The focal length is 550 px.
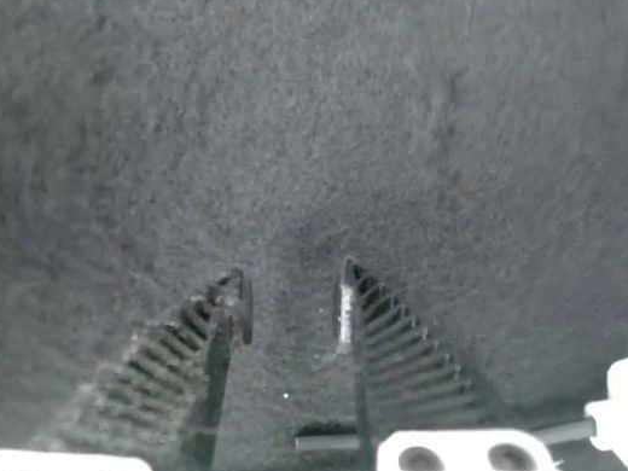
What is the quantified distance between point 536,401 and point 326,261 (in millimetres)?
65

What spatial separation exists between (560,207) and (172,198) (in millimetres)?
94

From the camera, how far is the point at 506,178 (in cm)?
13.3

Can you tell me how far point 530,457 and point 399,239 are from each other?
0.219ft

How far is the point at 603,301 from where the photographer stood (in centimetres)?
14.0

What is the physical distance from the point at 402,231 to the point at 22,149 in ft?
0.309

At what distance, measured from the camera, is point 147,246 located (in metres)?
0.135

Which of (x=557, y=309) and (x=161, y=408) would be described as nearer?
(x=161, y=408)

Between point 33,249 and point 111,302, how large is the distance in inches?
0.92

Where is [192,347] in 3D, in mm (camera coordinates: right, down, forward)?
(-21, 20, 96)

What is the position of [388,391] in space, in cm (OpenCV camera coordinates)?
(1.2, 2.5, 9.0)

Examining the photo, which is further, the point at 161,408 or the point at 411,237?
the point at 411,237

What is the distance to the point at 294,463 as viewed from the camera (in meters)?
0.148

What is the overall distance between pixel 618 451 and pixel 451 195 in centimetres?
8.1

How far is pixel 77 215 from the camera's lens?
133 mm

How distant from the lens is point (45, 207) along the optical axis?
0.435 ft

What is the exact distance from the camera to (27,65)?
125 mm

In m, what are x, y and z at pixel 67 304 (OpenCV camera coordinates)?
(-0.063, 0.018, 0.138)

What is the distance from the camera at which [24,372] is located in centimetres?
14.2

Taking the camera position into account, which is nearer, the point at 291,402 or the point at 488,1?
the point at 488,1

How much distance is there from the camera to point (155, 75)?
0.126 meters

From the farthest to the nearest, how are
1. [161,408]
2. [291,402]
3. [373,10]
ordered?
1. [291,402]
2. [373,10]
3. [161,408]

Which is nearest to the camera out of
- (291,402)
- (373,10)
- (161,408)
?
(161,408)
